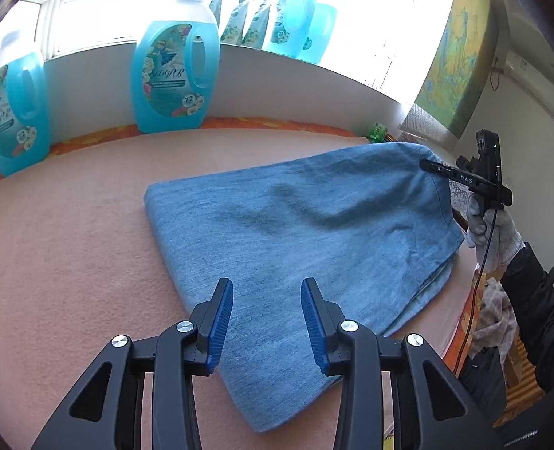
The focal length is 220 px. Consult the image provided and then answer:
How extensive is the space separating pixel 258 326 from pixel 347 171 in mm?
242

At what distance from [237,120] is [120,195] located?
0.361 meters

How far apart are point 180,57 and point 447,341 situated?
0.536m

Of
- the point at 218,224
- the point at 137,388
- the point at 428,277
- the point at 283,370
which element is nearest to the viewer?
the point at 137,388

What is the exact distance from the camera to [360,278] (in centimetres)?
20.5

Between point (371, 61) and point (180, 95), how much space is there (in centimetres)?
67.9

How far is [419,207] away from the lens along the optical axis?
308mm

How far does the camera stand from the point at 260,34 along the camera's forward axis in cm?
43.3

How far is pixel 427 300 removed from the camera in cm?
20.8

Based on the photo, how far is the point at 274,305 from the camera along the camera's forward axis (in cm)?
15.1

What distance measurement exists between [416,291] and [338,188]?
160mm

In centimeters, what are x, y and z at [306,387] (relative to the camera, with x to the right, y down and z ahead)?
(1.8, 9.5, 10.7)

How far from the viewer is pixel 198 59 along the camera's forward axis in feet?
0.908

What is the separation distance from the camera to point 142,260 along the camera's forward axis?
165 millimetres

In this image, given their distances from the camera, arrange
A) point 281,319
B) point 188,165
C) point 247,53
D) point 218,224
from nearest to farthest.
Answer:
point 281,319
point 218,224
point 188,165
point 247,53

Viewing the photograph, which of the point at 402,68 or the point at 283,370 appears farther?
the point at 402,68

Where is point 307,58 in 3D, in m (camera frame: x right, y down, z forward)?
(0.091, -0.469, 0.506)

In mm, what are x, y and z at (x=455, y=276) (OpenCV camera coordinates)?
(294, 83, 279)

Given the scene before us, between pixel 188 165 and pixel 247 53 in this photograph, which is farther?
pixel 247 53

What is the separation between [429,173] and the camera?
0.996ft

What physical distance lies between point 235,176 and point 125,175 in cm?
14.6

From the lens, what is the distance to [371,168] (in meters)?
0.306

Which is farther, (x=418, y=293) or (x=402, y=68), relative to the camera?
(x=402, y=68)
